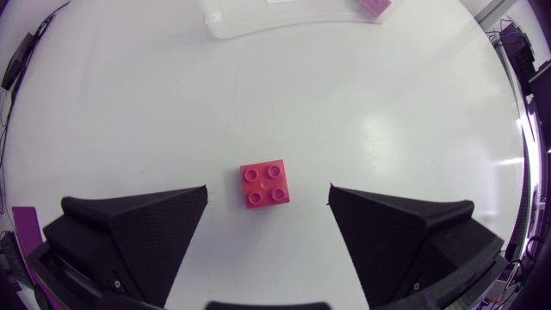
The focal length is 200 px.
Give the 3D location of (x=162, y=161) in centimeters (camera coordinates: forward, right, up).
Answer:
(15.3, -9.2, -1.8)

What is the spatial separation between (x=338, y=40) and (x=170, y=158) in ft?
0.685

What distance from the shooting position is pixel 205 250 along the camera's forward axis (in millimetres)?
140

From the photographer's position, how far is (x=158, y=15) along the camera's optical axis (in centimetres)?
18.7

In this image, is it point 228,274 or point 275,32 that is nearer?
point 228,274

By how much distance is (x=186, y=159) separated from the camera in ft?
0.507

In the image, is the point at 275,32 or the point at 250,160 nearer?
the point at 250,160

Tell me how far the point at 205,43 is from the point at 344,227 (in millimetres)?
200

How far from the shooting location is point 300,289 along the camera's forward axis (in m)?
0.136

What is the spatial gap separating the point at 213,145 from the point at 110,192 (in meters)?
0.122

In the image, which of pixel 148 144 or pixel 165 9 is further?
pixel 165 9

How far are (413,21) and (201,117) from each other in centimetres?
35.1

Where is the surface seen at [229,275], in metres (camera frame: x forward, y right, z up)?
(0.136, -0.033, -0.117)

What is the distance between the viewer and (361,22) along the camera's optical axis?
0.195m

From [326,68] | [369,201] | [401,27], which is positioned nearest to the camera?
[369,201]

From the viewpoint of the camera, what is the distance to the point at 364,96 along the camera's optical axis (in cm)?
17.3

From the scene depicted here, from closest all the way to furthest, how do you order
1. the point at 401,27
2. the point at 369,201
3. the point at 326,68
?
the point at 369,201, the point at 326,68, the point at 401,27

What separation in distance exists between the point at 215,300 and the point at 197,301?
0.75 inches

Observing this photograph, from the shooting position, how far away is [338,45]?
184mm

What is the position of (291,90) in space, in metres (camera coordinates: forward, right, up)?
(0.170, 0.022, 0.044)

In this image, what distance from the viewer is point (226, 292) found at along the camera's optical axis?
13.3 centimetres

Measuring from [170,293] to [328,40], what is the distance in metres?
0.306

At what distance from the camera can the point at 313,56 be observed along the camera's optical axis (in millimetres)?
179
